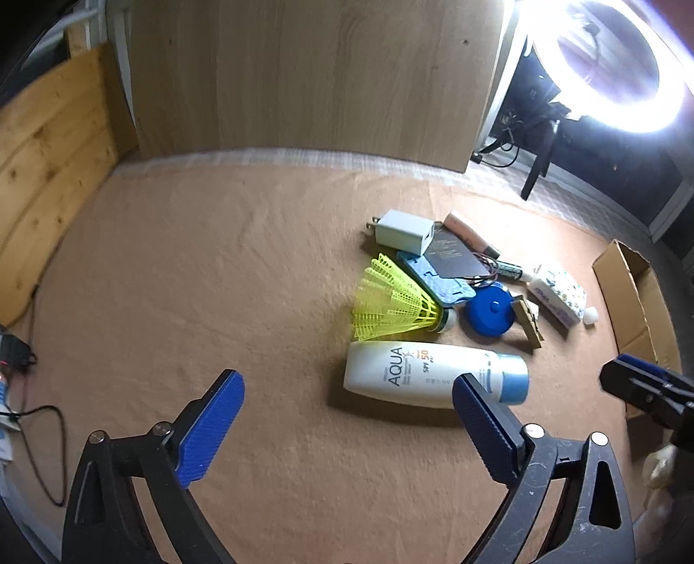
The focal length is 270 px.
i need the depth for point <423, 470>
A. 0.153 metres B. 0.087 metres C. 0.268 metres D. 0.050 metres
A.
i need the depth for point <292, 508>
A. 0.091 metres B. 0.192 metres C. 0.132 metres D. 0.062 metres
C.
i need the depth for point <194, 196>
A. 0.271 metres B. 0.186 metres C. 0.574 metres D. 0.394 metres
A.
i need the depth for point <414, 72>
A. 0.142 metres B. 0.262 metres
B.
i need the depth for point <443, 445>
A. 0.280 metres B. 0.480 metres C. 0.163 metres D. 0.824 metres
C.
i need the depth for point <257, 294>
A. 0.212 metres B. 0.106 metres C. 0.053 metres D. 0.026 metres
A.
